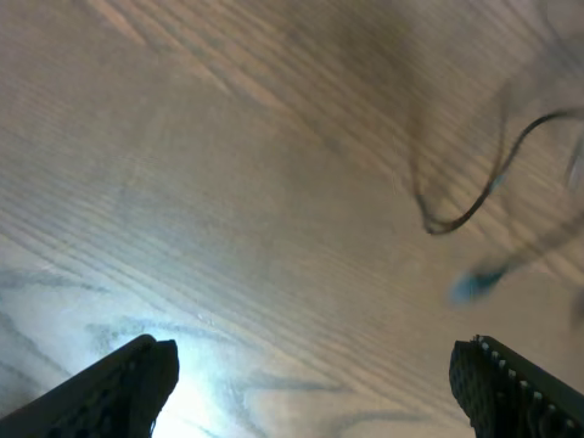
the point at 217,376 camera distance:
12.9in
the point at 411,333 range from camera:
14.2in
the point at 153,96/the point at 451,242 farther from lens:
The point at 451,242
